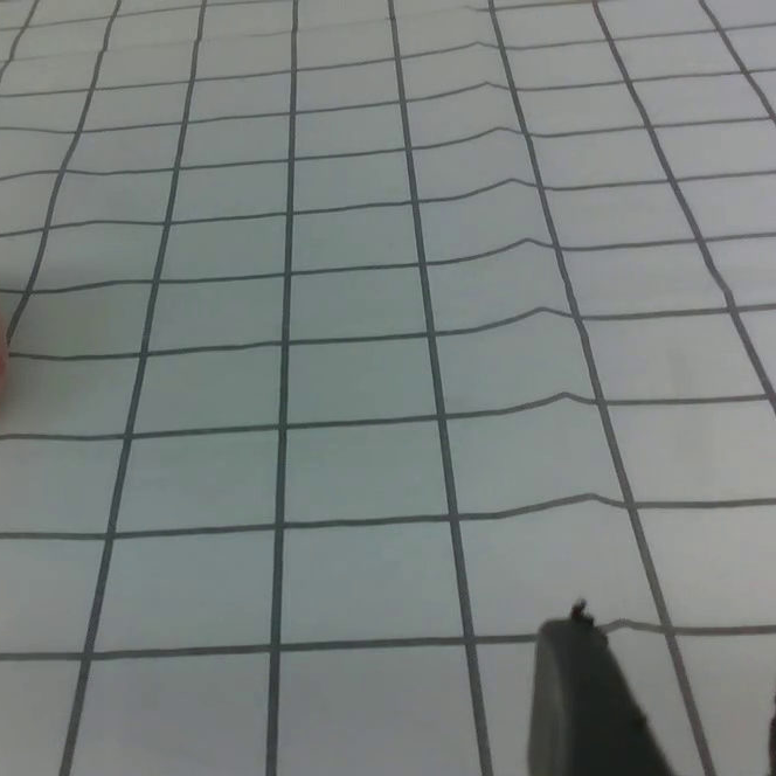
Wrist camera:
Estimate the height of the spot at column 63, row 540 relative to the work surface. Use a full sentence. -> Relative to the work surface, the height of the spot at column 63, row 540 is 0.0 centimetres.
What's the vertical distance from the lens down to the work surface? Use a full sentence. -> The lens's height over the work surface is 21.7 centimetres.
